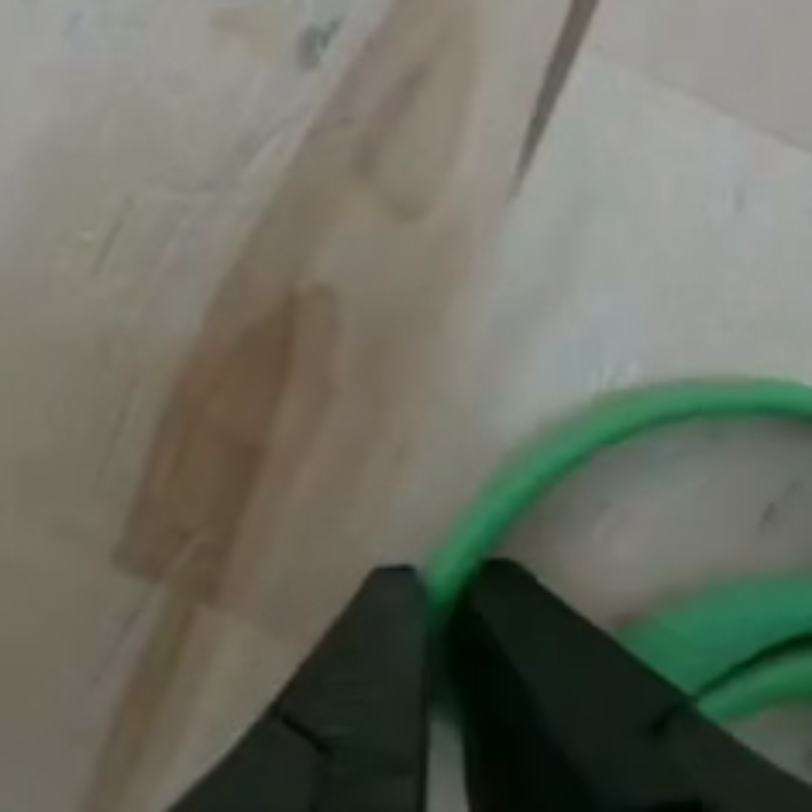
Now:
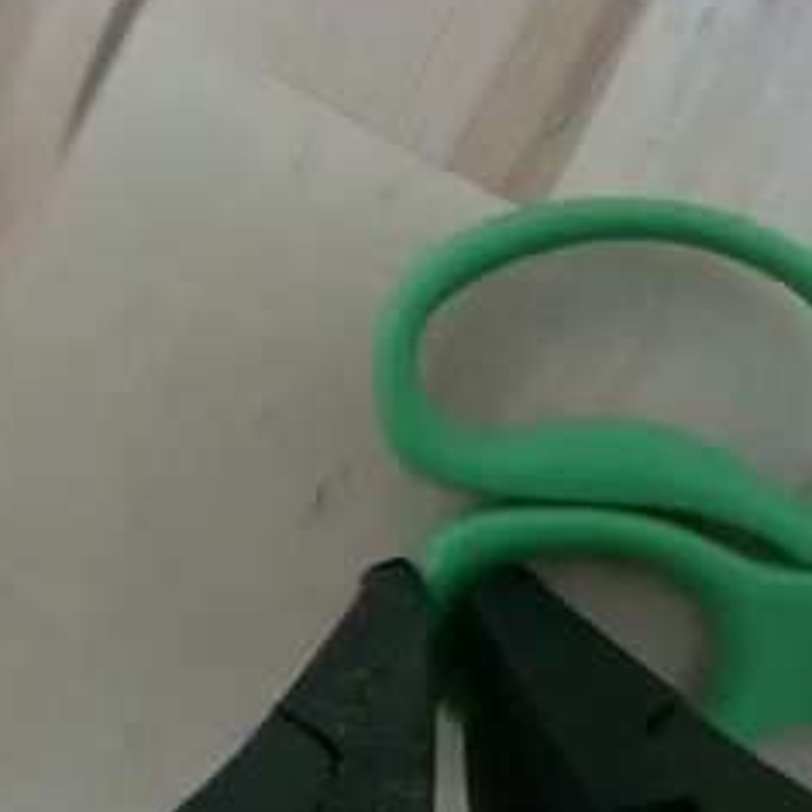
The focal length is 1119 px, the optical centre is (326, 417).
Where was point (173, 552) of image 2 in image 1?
[635, 576]
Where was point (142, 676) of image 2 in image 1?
hidden
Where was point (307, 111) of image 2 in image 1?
[744, 136]
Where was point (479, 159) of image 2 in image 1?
out of view
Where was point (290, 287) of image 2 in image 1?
[735, 310]
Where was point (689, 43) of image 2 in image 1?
out of view
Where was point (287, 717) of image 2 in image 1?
on the gripper
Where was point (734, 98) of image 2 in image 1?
out of view
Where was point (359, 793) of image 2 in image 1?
on the gripper
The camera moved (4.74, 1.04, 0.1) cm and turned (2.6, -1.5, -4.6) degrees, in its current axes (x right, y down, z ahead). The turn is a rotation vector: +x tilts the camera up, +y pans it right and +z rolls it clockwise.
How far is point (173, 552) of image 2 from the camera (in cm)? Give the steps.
In image 1: (635, 576)
Lens distortion: small
Without the rotation = (635, 576) rotated by (-2.6, 1.5, 4.6) degrees = (653, 655)
Disparity in x = 653 - 173 = 480 px
Pixels from centre = 653 - 326 = 327 px
Depth = (focal length * move right - pixels from centre * move ahead) / disparity = (1119 * 4.74 - 327 * 0.1) / 480 = (5304.06 - 32.7) / 480 = 5271.36 / 480 = 11.0 cm
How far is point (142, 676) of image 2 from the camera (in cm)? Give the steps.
In image 1: hidden, so can't triangulate
Depth ~ 11.0 cm
